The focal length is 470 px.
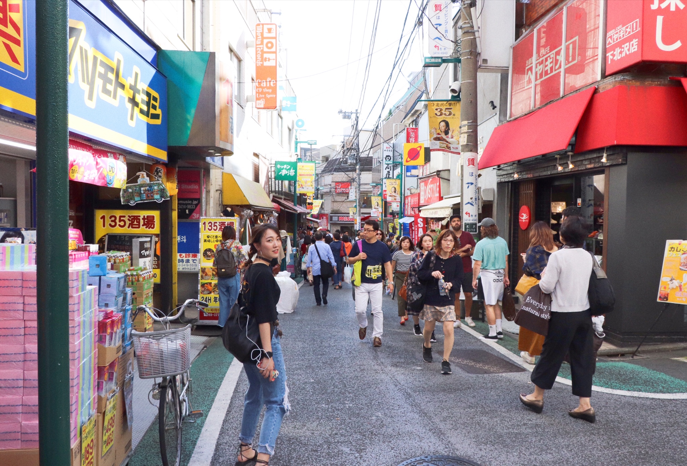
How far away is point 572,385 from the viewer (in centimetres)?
438

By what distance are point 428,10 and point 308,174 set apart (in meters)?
15.8

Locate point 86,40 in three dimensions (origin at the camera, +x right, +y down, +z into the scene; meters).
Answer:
(-3.37, -2.52, 6.11)

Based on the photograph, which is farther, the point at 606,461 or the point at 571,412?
the point at 571,412

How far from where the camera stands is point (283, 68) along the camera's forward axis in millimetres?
29750

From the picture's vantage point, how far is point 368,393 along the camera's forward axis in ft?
16.8

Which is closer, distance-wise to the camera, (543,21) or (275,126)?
(543,21)

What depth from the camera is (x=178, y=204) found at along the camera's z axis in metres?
11.6

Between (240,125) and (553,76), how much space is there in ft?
31.6

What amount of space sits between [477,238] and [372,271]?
3.33 m

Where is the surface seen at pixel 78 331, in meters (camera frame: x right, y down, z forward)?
(-1.47, 0.55, 2.59)

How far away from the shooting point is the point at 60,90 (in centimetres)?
191

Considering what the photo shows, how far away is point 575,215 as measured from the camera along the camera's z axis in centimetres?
460

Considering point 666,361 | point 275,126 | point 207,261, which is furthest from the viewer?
point 275,126

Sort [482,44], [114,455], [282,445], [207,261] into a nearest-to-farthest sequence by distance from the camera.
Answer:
[114,455] → [282,445] → [207,261] → [482,44]

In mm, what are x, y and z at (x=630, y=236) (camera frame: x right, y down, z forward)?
(4439, 60, 7203)

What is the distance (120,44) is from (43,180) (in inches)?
252

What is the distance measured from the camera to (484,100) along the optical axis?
45.8ft

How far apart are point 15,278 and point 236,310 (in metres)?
1.40

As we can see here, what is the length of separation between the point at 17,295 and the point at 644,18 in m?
8.10

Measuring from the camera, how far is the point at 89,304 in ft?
9.09

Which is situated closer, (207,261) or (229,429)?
(229,429)

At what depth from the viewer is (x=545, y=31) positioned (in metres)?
10.0
